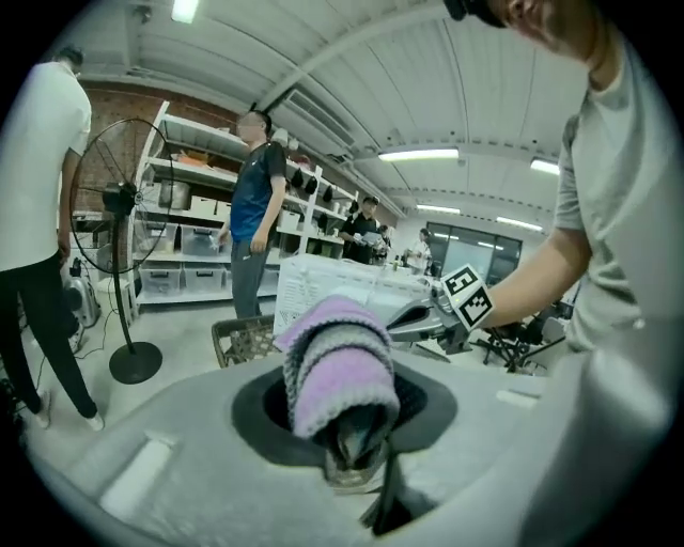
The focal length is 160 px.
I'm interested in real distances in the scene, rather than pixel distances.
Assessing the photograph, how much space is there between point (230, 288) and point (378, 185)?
442.3cm

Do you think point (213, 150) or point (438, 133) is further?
point (438, 133)

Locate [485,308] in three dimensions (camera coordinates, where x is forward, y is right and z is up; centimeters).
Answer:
(20.4, 23.0, -6.4)

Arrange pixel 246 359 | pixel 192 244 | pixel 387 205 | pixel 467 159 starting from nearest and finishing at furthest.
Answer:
pixel 246 359 < pixel 192 244 < pixel 467 159 < pixel 387 205

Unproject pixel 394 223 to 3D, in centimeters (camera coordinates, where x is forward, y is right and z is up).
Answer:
(496.5, 170.7, 144.9)

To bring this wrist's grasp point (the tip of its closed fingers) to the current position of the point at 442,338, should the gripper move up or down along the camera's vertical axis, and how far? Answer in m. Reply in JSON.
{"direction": "down", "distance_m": 0.068}

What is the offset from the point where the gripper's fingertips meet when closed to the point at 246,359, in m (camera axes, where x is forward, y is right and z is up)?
(0.253, -0.265, -0.192)

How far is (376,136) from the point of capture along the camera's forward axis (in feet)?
7.28

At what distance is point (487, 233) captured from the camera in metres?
3.72

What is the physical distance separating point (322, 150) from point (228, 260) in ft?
7.87

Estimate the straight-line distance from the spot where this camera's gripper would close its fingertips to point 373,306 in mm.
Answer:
321

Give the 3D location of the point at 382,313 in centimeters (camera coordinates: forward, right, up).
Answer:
(42.3, 10.9, -12.3)

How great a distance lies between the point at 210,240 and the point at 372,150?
8.418 ft

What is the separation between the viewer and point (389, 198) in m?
4.49

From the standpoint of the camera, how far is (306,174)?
1.98m

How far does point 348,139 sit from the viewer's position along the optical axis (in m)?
2.16

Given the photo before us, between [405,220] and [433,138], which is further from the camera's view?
[405,220]

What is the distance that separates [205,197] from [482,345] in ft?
13.61

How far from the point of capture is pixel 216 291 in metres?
1.54

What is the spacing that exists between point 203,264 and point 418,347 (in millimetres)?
1967

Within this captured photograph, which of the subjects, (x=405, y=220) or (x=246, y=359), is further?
(x=405, y=220)

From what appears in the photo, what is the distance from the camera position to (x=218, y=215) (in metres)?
1.36

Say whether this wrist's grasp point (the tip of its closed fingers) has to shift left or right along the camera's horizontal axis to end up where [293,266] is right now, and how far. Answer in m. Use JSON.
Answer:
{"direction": "left", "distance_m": 0.140}

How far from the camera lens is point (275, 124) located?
1813mm

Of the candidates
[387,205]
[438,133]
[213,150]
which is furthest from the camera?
[387,205]

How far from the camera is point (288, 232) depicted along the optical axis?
2.02m

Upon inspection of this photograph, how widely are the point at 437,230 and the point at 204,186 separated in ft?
18.47
